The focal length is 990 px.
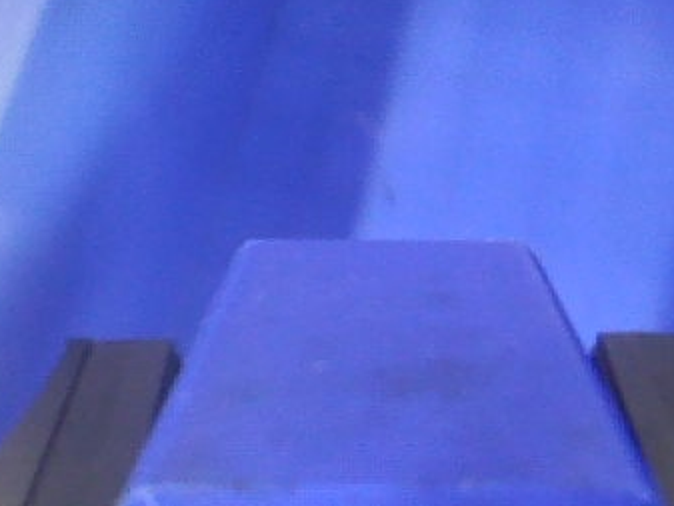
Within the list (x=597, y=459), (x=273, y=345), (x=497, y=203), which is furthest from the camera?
(x=497, y=203)

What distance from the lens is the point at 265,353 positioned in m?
0.097

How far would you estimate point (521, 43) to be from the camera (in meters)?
0.404

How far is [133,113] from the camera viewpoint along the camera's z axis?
301 millimetres

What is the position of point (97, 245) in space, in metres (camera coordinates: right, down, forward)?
(-0.071, -0.003, 0.302)

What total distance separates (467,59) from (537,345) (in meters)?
0.321

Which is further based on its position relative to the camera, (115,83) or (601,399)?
(115,83)

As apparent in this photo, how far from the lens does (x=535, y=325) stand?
0.330 ft

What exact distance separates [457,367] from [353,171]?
0.305 m

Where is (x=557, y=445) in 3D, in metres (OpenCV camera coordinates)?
(0.017, 0.015, 0.080)

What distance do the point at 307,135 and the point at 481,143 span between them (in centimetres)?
7.0

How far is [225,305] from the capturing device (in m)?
0.107

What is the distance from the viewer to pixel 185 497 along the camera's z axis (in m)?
0.076

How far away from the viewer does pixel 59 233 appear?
10.86 inches

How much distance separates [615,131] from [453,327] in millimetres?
310

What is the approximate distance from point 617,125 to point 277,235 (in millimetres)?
142

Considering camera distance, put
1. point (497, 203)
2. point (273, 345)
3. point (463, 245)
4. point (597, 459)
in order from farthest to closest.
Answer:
point (497, 203), point (463, 245), point (273, 345), point (597, 459)

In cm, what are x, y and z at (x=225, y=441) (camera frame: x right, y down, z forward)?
(-0.9, 1.5, 8.3)

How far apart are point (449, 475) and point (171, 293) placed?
0.299m

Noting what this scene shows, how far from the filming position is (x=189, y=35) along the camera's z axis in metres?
0.328

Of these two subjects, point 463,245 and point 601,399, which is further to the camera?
point 463,245

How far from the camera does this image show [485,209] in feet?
1.267

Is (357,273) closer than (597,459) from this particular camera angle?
No
